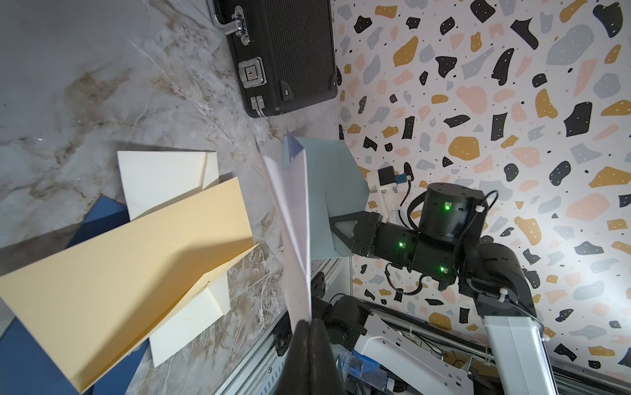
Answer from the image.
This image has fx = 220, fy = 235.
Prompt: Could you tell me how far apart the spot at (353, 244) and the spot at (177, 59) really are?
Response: 313 mm

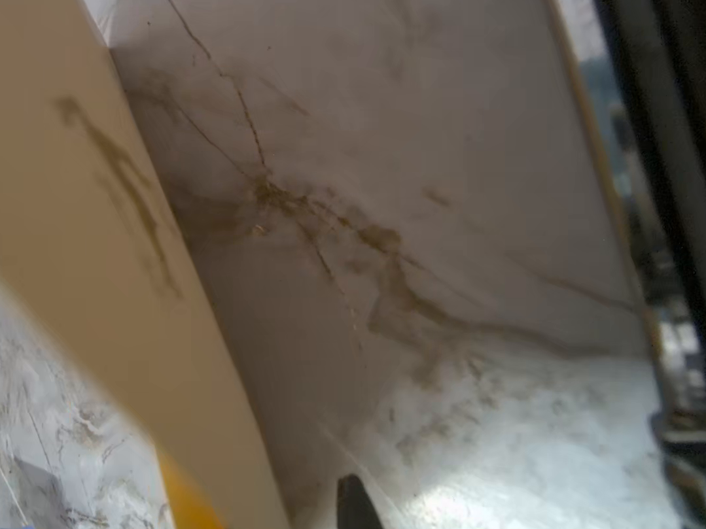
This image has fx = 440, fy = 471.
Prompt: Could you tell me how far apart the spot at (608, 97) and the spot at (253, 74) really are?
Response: 101 mm

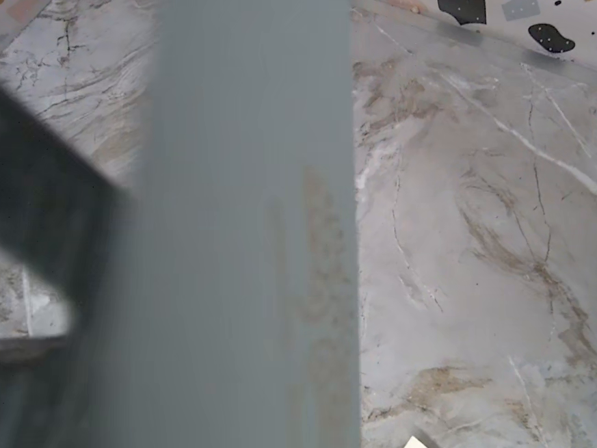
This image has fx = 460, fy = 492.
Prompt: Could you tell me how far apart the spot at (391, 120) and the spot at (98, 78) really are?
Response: 333 mm

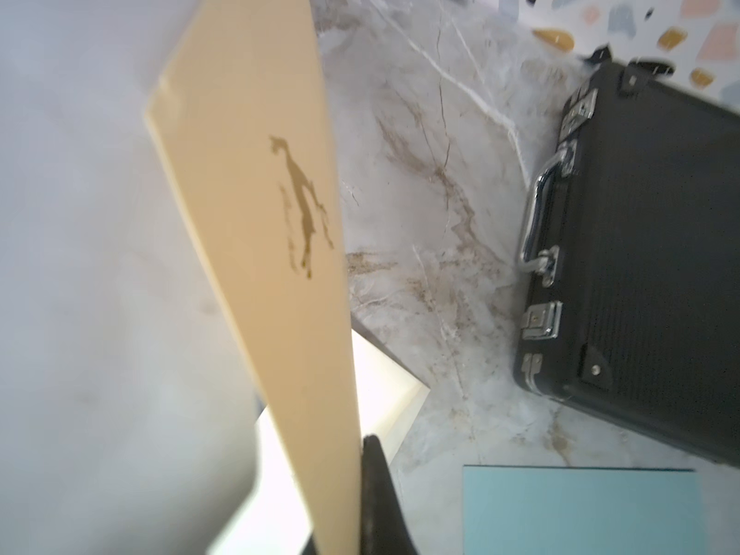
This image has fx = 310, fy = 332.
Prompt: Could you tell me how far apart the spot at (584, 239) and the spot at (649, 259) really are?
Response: 54 mm

